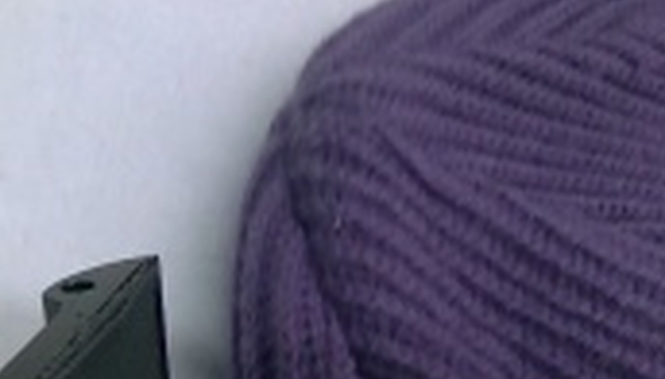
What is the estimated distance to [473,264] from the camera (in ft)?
0.42

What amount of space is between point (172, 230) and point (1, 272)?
0.03 metres

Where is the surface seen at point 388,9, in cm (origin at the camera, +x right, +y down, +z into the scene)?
(1.0, -3.2, 15.5)

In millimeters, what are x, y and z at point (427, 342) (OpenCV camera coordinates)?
(14, 22, 119)

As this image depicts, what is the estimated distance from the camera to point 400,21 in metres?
0.15

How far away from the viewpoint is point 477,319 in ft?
0.41

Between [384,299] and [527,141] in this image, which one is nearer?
[384,299]

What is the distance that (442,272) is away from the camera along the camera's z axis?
0.415 ft

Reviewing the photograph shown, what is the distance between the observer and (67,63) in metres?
0.16

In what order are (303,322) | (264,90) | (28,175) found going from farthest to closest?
(264,90) > (28,175) > (303,322)

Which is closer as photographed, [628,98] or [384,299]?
[384,299]

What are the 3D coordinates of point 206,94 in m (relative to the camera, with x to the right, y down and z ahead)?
(-0.023, -0.017, 0.160)

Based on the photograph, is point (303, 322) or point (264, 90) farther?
point (264, 90)

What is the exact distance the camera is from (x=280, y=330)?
11.8 centimetres

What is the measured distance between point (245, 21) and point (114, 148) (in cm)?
4.2

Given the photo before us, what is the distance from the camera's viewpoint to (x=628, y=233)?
0.14 meters

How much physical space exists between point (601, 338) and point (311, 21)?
0.09 meters

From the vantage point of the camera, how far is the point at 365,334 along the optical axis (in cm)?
11.8

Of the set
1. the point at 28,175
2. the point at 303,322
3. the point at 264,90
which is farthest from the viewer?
the point at 264,90

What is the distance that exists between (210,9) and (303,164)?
57mm

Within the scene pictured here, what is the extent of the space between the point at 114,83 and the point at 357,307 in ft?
0.22

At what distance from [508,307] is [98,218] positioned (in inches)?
2.66

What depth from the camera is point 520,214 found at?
13.4 centimetres
